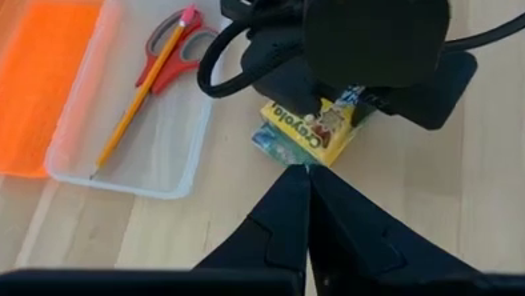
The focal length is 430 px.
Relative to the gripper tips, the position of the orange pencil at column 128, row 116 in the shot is higher.
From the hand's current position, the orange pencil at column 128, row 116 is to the left.
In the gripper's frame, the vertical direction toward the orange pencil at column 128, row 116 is down.
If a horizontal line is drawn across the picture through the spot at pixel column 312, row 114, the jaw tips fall below it.
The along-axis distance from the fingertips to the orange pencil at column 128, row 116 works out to 29.0 centimeters.
